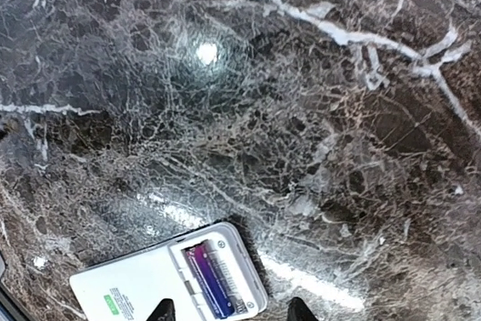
Query: Which way — left or right — should the gripper slide to line up with the remote near (143, 286)? Answer in JSON.
Result: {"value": "left"}
Query: so is the dark bluish battery near (214, 278) within 1 in of the fingertips in a straight line or what? Answer in JSON.
Result: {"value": false}
